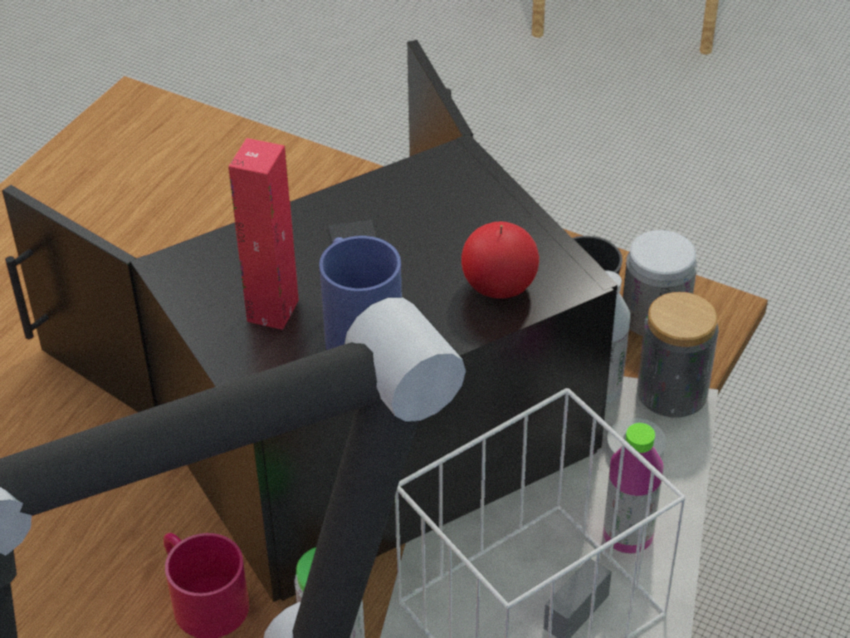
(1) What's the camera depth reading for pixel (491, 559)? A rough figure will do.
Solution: 1.8 m
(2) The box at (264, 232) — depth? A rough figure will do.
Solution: 1.6 m
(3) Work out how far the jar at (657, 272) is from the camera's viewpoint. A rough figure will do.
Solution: 2.0 m
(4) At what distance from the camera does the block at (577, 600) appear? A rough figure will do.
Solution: 1.7 m
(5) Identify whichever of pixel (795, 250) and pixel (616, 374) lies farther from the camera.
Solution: pixel (795, 250)
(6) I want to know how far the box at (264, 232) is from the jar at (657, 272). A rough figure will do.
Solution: 0.6 m
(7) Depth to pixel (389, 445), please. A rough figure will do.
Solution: 1.3 m
